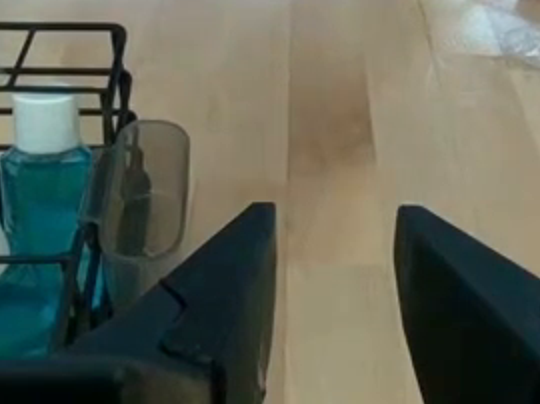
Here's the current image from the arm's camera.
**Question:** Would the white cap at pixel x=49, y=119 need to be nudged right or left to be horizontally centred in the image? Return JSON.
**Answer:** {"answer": "right"}

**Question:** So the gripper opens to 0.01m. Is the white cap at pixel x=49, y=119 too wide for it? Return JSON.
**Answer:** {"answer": true}

